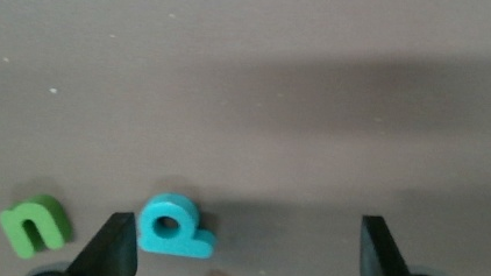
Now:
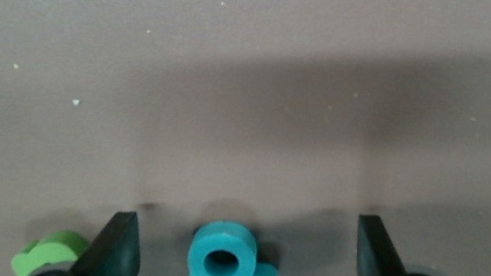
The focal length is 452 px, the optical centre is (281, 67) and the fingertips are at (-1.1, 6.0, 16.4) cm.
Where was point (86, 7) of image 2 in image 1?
[64, 14]
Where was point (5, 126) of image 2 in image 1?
out of view
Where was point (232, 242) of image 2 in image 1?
[175, 210]
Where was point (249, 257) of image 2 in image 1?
[189, 224]
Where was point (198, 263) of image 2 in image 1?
[147, 226]
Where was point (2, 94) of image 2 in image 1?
out of view
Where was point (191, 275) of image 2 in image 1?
[141, 235]
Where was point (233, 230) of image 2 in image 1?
[177, 201]
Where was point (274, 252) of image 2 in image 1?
[213, 220]
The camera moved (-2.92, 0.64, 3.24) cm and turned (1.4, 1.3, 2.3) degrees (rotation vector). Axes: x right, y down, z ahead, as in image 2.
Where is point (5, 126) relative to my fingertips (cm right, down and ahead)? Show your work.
Same point in image 1: out of view, so can't triangulate
Depth ≈ 15.5 cm
Right of the camera ≈ -9.6 cm
Down from the camera ≈ 2.1 cm
Offset = (right, down, depth) − fingertips = (-9.6, 2.1, 15.5) − (-1.1, 6.0, 16.4) = (-8.5, -3.9, -0.9) cm
Between the fingers? no
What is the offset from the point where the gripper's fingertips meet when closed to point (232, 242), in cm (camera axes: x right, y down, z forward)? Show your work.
Same point in image 1: (175, 210)
Lens distortion: small
Without the rotation = (175, 210) rotated by (-1.4, -1.3, -2.3) degrees = (169, 227)
Parallax in x = 169 − 232 = -63 px
Pixels from centre = 169 − 281 = -112 px
Depth = (focal length × move right − pixels from centre × move ahead) / parallax = (452 × (-2.92) − (-112) × 3.24) / (-63) = (-1319.84 − (-362.88)) / (-63) = -956.96 / (-63) = 15.2 cm
Right of the camera = (x − centre x) × depth / focal length = (232 − 281) × 15.2 / 452 = -1.6 cm
Down from the camera = (y − centre y) × depth / focal length = (242 − 67) × 15.2 / 452 = 5.9 cm
Offset = (right, down, depth) − fingertips = (-1.6, 5.9, 15.2) − (-1.1, 6.0, 16.4) = (-0.5, -0.1, -1.2) cm
Between the fingers? yes
